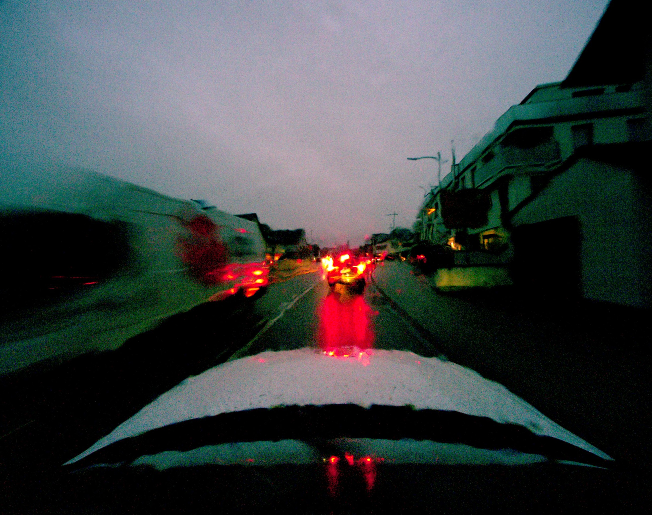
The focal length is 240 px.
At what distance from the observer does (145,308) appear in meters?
2.91

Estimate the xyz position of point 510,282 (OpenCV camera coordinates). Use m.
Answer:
(6.77, 0.97, 9.17)

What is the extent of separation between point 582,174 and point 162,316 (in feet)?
32.2

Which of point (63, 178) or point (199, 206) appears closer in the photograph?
point (63, 178)

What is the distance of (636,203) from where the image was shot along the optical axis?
5.30m

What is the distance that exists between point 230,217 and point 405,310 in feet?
16.9

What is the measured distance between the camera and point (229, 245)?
532 cm

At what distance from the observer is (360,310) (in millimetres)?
6872

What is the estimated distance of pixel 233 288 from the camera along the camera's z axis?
528cm

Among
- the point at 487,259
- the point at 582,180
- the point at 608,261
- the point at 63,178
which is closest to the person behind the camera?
the point at 63,178

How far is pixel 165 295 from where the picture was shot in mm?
3254

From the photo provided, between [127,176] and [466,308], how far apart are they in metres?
7.32

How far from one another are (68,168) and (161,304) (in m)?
1.91

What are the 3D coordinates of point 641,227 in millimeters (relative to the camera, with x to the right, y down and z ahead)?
(6695, -616, 5258)

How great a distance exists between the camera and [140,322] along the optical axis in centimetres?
284

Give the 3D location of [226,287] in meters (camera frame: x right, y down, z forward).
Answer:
(-2.10, 0.63, 4.92)

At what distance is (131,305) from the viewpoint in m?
2.75

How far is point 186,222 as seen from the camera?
3921 mm

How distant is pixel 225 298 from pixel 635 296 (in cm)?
873

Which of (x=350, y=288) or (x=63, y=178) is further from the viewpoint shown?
(x=350, y=288)

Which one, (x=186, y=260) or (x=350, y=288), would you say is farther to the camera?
(x=350, y=288)

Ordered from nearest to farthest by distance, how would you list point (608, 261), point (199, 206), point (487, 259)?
point (199, 206) → point (608, 261) → point (487, 259)

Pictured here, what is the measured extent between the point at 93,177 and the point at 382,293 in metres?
9.05
